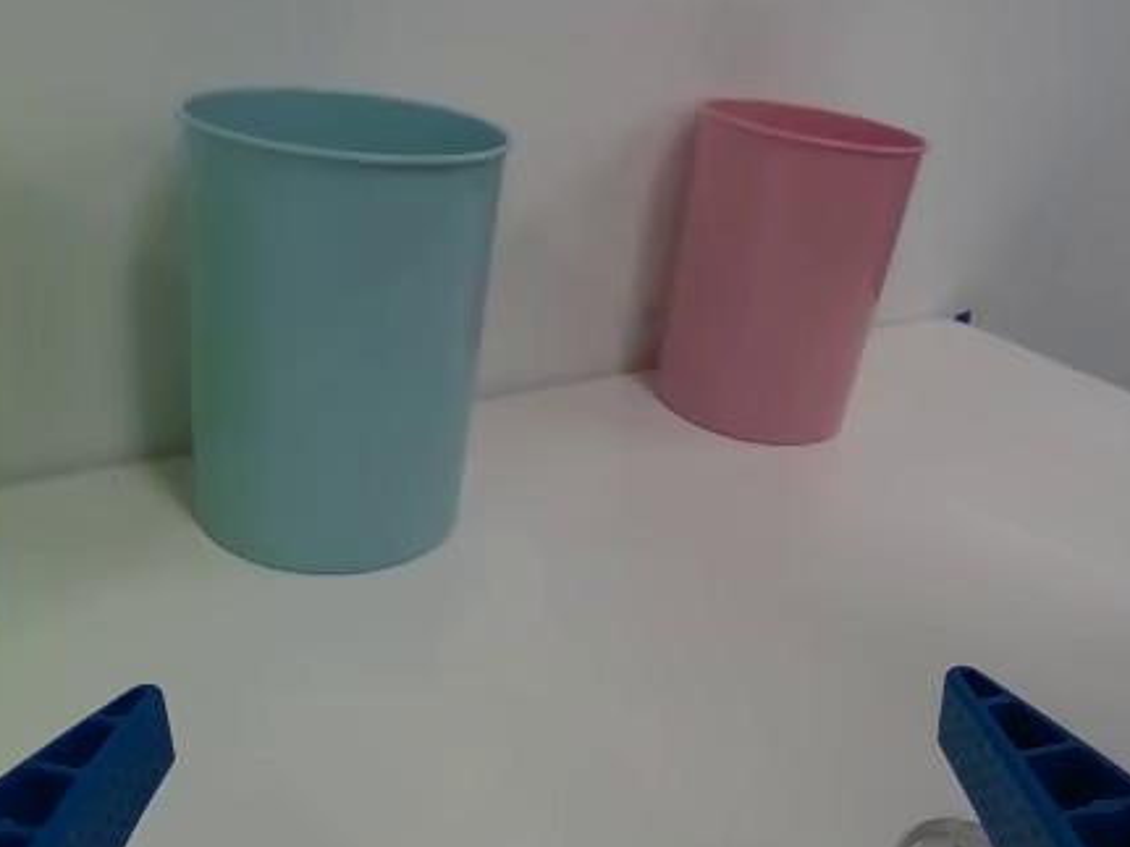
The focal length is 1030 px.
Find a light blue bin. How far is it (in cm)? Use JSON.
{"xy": [339, 329], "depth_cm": 48.7}
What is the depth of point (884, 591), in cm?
60.7
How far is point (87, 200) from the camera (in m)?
0.55
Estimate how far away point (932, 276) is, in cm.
106.0
